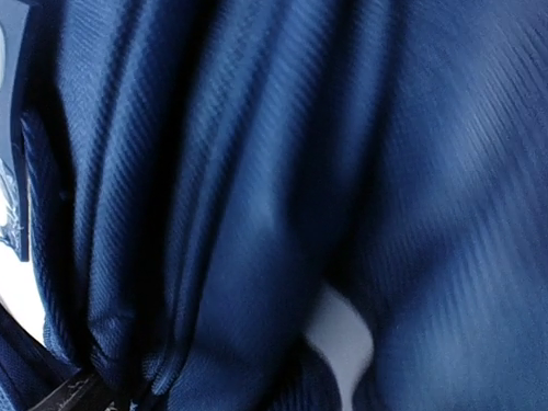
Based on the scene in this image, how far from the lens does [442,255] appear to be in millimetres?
65

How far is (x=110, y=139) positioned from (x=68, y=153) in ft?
0.05

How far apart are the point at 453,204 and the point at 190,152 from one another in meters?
0.05

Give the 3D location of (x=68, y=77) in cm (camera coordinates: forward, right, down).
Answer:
(6.7, -4.3, -2.6)

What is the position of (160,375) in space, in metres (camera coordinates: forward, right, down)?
(0.083, -0.028, 0.042)

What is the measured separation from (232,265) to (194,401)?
0.04 metres

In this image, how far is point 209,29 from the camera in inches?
2.41

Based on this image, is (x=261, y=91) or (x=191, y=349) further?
(x=191, y=349)

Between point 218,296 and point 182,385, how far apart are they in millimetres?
28

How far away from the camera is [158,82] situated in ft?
0.21

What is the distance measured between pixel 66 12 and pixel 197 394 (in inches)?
3.56

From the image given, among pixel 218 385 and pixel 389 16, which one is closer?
pixel 389 16

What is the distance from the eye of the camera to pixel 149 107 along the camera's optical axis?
0.209 ft

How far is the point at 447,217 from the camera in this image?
0.207ft

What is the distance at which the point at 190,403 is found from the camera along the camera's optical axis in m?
0.08

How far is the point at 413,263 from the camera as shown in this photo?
0.07 meters

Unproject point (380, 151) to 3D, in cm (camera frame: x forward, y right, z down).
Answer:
(6.7, 2.0, -1.0)

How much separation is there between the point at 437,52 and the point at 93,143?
65 mm

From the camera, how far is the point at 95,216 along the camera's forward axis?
71mm

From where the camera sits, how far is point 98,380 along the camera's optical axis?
8.0 centimetres
